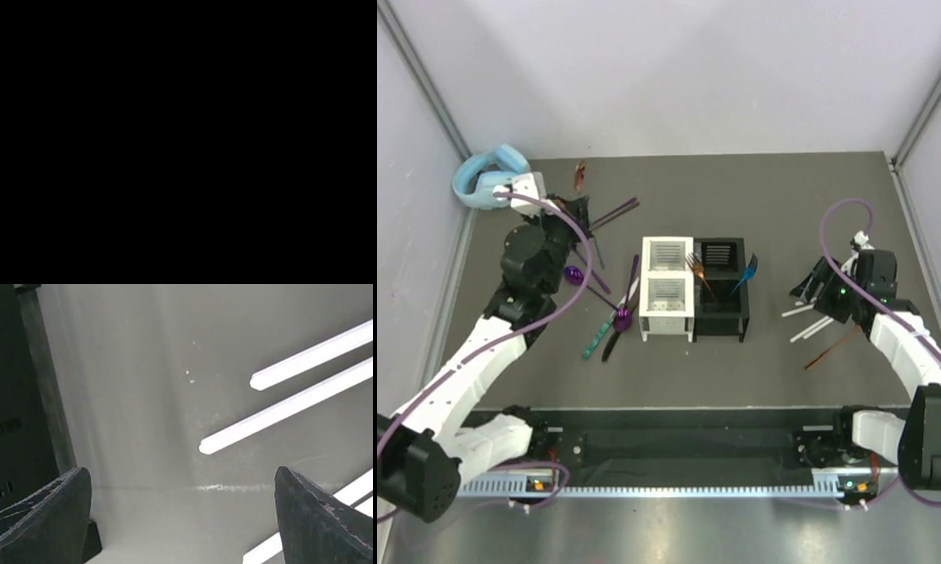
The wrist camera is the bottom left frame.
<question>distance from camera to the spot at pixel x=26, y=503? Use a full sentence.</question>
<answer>The spot at pixel x=26, y=503 is at a depth of 11 cm.</answer>
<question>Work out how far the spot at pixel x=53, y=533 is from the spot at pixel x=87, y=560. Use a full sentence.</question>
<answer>As the crow flies, the spot at pixel x=53, y=533 to the spot at pixel x=87, y=560 is 18 cm.</answer>
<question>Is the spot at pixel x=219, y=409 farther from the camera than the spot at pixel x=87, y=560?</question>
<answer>No</answer>
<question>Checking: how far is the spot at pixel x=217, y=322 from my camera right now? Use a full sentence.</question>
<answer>The image puts the spot at pixel x=217, y=322 at a depth of 20 cm.</answer>
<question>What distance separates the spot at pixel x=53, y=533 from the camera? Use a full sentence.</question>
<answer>The spot at pixel x=53, y=533 lies at roughly 11 cm from the camera.</answer>
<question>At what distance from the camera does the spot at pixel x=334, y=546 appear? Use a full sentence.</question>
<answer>From the lens, the spot at pixel x=334, y=546 is about 9 cm away.</answer>
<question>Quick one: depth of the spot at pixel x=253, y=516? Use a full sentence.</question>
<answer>The image puts the spot at pixel x=253, y=516 at a depth of 22 cm.</answer>
